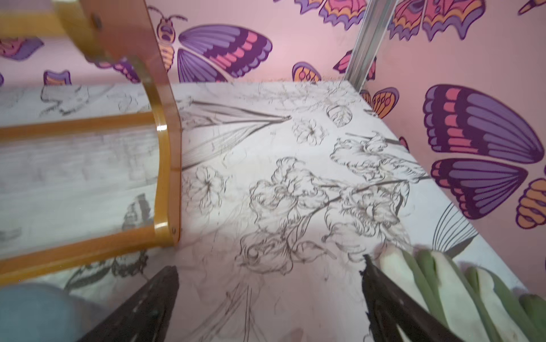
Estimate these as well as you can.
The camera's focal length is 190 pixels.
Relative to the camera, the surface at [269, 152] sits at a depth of 0.268 m.
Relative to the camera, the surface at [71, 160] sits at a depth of 0.237 m.
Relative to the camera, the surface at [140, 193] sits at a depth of 0.214 m.
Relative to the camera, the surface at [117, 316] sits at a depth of 0.065 m.
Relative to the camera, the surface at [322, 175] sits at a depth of 0.248 m.
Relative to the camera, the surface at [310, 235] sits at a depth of 0.196 m.
